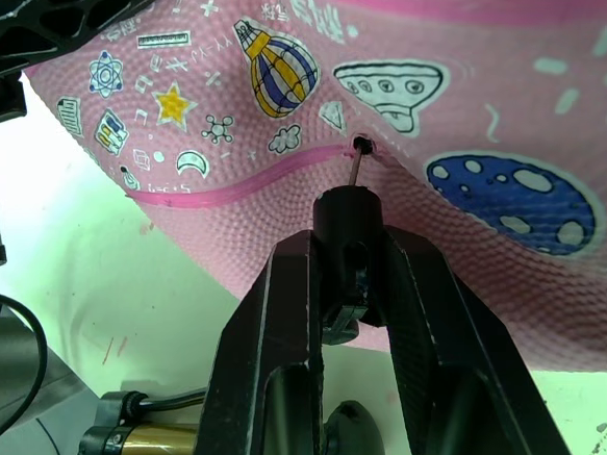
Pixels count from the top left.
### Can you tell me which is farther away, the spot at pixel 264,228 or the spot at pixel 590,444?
spot at pixel 590,444

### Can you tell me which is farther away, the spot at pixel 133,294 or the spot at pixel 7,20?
spot at pixel 133,294

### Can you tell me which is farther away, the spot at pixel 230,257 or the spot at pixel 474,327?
spot at pixel 230,257

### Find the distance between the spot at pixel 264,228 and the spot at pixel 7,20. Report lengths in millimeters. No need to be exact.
72

